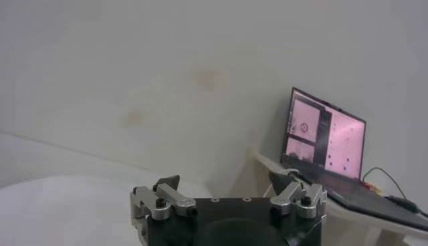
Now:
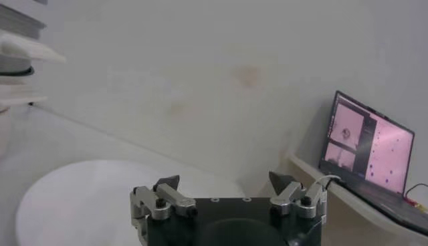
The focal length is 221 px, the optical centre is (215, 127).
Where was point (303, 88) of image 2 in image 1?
[262, 87]
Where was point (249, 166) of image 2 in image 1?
[215, 167]
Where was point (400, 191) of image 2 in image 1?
[357, 176]
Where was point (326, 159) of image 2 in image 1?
[287, 153]
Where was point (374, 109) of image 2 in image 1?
[328, 102]
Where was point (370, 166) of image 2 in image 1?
[329, 156]
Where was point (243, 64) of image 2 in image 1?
[200, 67]
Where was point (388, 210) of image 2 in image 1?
[338, 197]
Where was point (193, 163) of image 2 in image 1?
[158, 169]
